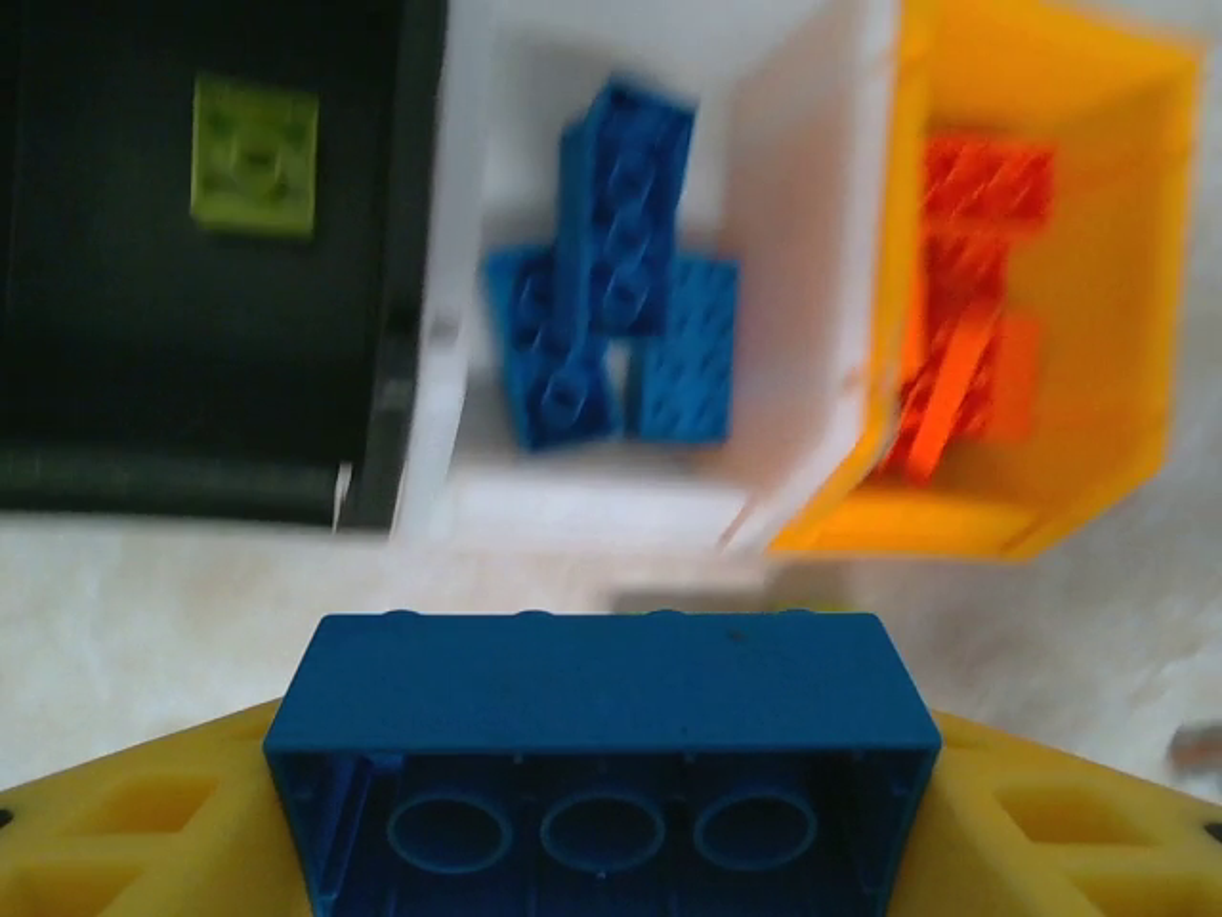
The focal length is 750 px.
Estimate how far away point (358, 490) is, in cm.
19.6
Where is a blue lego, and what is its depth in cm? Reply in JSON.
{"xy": [531, 763], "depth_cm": 7.6}
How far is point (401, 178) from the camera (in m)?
0.167
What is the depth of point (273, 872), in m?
0.074
